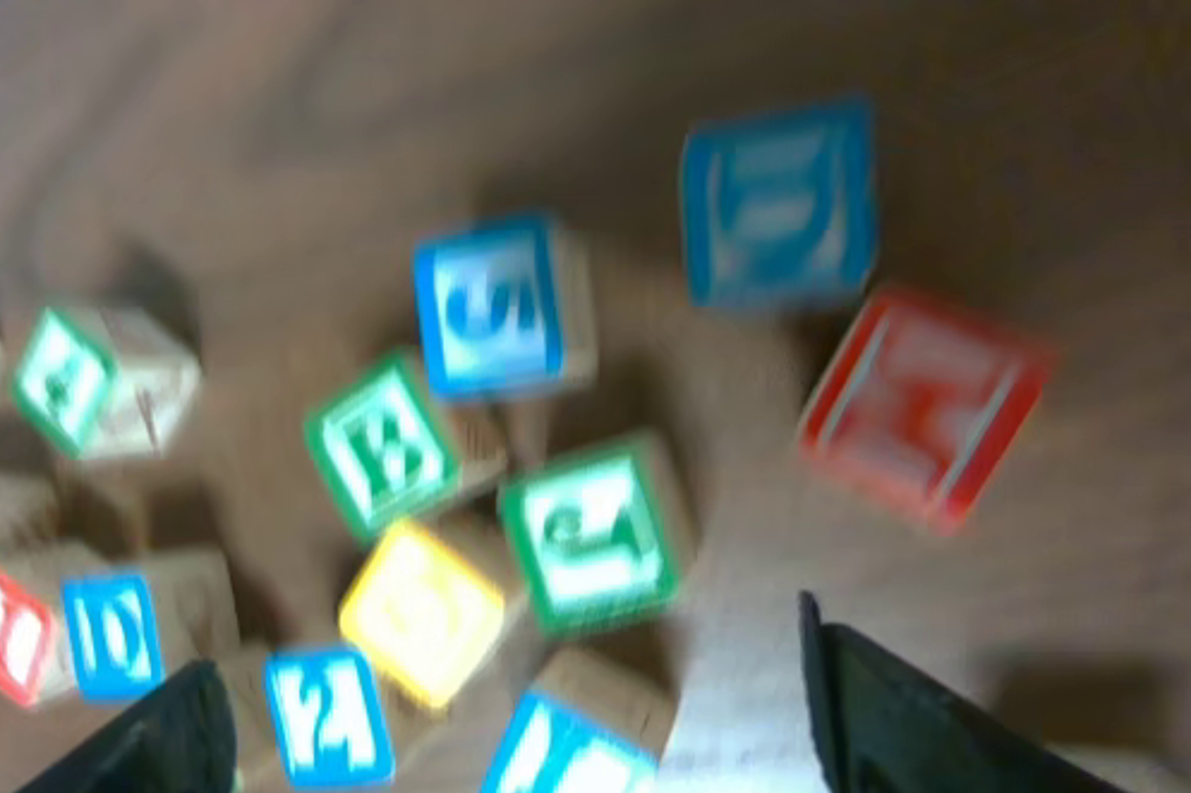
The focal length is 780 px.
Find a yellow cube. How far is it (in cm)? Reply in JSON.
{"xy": [434, 600], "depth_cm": 16.4}
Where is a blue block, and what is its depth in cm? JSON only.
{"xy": [322, 683], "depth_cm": 17.6}
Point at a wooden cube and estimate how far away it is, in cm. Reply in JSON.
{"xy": [406, 451], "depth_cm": 16.5}
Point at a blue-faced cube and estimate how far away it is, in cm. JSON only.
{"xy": [780, 219], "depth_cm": 13.6}
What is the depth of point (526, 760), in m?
0.159
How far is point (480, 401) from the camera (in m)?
0.188
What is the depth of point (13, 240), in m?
0.245
